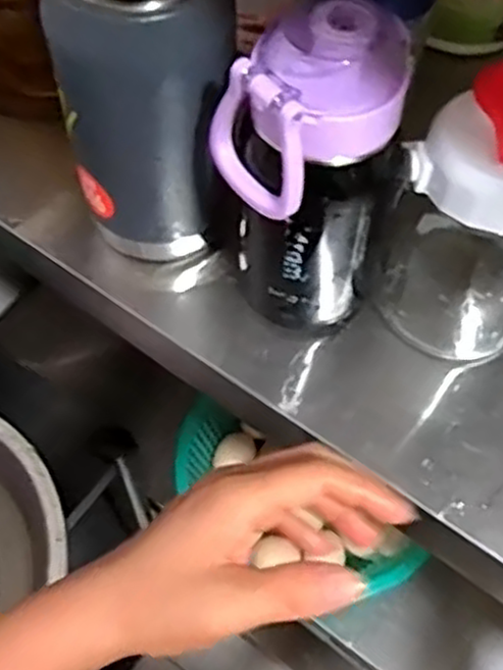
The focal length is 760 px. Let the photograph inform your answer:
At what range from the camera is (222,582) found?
31.3 centimetres

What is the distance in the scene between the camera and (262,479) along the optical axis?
1.116ft

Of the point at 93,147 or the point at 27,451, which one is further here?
the point at 27,451

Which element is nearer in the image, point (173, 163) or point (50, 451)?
point (173, 163)

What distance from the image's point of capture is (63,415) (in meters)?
0.714

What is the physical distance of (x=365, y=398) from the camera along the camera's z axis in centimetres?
55.5

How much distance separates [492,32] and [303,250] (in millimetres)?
282

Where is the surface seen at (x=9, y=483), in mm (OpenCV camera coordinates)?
(-198, 122, 635)

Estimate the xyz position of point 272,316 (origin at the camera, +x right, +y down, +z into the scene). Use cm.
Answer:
(1.3, -1.1, 45.6)

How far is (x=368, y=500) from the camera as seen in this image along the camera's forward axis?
0.342 m

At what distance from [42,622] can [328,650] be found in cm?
102.0

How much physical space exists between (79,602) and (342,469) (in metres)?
0.129

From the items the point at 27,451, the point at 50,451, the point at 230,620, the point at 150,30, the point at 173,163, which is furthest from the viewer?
the point at 50,451

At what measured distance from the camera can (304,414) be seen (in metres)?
0.587

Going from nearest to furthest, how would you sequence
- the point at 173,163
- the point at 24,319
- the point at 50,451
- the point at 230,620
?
the point at 230,620, the point at 173,163, the point at 50,451, the point at 24,319

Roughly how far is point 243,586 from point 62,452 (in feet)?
1.430

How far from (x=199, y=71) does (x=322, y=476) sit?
0.660 feet

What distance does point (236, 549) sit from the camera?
33.1cm

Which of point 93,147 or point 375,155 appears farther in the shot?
point 93,147

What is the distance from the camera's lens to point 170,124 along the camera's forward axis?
0.391m

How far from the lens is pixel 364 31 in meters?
0.319

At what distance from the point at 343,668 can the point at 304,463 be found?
1020 millimetres

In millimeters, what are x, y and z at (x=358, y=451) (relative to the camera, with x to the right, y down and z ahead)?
(78, 84, 554)
